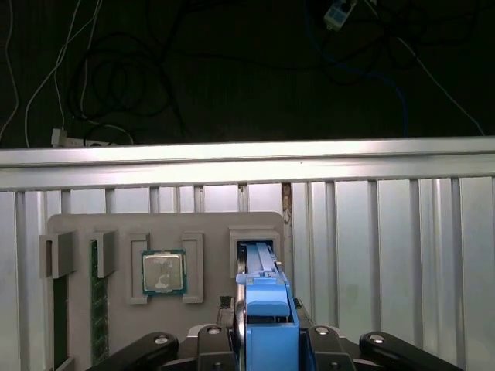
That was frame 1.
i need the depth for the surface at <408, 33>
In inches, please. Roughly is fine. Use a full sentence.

The estimated depth of the surface at <408, 33> from the camera is 44 inches.

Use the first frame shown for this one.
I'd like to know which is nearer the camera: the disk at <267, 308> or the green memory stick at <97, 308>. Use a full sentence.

In the depth comparison of the disk at <267, 308> and the green memory stick at <97, 308>, the closer one is the disk.

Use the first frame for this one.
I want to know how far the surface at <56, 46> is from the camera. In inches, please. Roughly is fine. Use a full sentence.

By my estimate, the surface at <56, 46> is 43 inches from the camera.

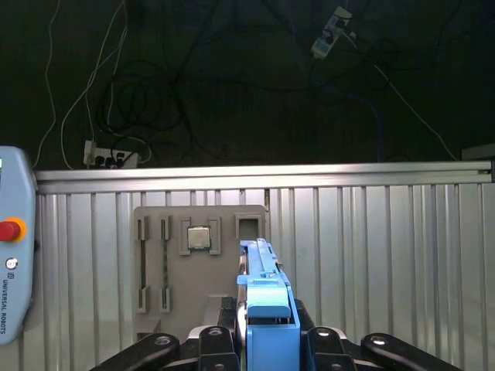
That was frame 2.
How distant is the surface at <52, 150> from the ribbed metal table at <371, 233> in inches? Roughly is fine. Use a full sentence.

The ribbed metal table at <371, 233> and the surface at <52, 150> are 53 inches apart.

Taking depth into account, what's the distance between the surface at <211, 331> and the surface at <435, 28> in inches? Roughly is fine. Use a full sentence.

The distance from the surface at <211, 331> to the surface at <435, 28> is 66 inches.

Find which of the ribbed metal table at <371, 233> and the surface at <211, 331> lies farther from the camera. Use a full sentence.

Of the ribbed metal table at <371, 233> and the surface at <211, 331>, the one with the larger depth is the ribbed metal table at <371, 233>.

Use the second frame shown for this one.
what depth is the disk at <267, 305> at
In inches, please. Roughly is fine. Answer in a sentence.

The distance from the camera to the disk at <267, 305> comes out to 5 inches.

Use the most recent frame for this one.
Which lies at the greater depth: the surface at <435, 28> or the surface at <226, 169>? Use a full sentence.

Of the surface at <435, 28> and the surface at <226, 169>, the one with the larger depth is the surface at <435, 28>.

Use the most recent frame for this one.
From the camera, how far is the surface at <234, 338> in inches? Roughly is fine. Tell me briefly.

The depth of the surface at <234, 338> is 5 inches.

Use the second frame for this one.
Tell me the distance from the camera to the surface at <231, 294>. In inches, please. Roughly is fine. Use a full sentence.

The camera sees the surface at <231, 294> at a depth of 19 inches.

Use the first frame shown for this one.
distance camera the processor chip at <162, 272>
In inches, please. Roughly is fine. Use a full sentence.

The processor chip at <162, 272> is at a depth of 10 inches.

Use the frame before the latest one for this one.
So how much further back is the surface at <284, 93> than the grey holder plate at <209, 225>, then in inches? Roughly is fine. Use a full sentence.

Relative to the camera, the surface at <284, 93> is deeper than the grey holder plate at <209, 225> by 33 inches.

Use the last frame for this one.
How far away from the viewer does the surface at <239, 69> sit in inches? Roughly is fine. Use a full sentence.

The z-distance from the camera to the surface at <239, 69> is 52 inches.

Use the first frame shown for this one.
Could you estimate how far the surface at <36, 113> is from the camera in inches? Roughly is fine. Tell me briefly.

The depth of the surface at <36, 113> is 43 inches.

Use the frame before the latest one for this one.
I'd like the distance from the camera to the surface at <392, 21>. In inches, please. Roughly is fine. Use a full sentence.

The distance from the camera to the surface at <392, 21> is 44 inches.

